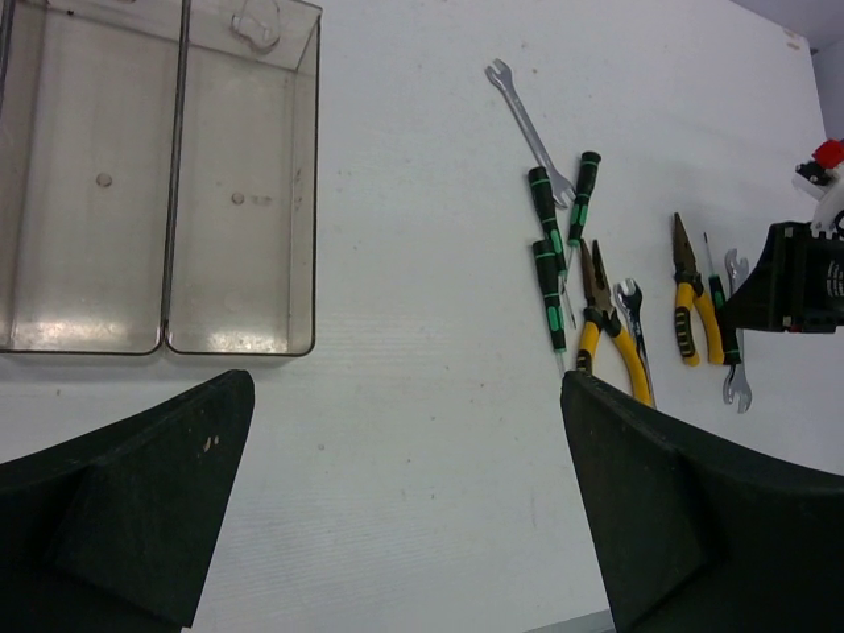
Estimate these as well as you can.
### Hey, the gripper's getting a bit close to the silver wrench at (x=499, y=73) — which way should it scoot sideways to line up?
right

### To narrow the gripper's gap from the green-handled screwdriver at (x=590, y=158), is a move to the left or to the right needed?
right

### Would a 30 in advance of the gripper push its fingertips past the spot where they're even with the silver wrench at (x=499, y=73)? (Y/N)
Y

